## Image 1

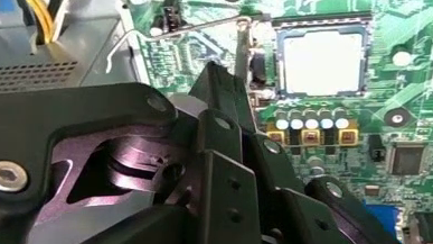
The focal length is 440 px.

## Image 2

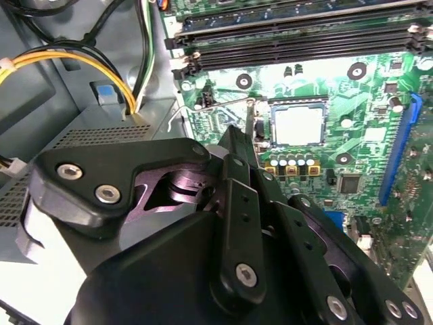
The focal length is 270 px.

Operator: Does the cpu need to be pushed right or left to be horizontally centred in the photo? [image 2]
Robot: left
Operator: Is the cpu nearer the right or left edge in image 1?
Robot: right
